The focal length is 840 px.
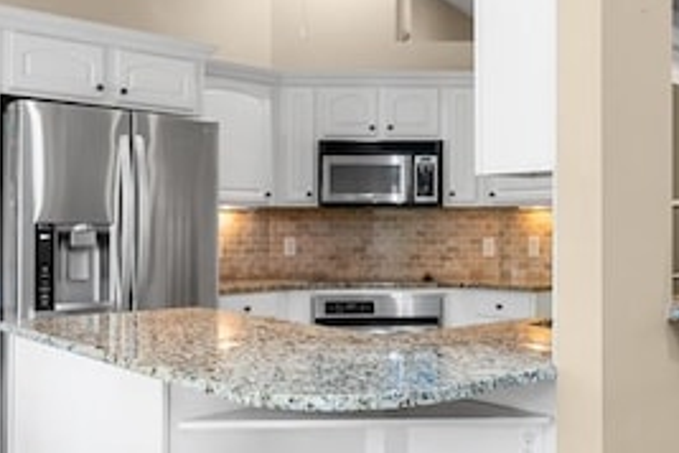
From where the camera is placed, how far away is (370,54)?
5.63 m

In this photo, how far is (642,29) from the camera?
1.85 meters

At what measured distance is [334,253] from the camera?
5.66 m

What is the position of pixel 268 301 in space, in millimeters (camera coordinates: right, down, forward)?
(-380, 433, 4947)

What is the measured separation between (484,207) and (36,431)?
130 inches

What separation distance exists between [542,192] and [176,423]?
3.50 m

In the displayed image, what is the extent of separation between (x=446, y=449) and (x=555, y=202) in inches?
28.2

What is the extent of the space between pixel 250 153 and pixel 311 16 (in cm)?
115

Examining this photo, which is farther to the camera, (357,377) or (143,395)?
(143,395)

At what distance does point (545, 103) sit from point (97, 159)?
262 centimetres

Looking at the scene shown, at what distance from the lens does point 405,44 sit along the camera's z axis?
18.4ft

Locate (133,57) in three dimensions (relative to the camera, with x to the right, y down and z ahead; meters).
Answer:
(-0.98, -0.83, 4.41)

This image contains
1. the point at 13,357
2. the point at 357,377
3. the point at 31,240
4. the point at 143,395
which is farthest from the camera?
the point at 31,240

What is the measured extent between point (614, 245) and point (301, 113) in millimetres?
3666

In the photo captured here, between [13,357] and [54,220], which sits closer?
[13,357]

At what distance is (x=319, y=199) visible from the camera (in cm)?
528

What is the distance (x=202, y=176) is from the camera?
4427 mm

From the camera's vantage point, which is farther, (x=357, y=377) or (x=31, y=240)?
(x=31, y=240)

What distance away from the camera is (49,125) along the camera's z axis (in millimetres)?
3928

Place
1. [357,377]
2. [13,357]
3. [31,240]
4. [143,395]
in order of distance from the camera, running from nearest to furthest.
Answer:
[357,377], [143,395], [13,357], [31,240]

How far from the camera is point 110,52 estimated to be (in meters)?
4.33

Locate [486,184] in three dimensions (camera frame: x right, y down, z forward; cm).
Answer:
(93, -26, 516)

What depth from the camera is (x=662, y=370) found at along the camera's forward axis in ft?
6.24
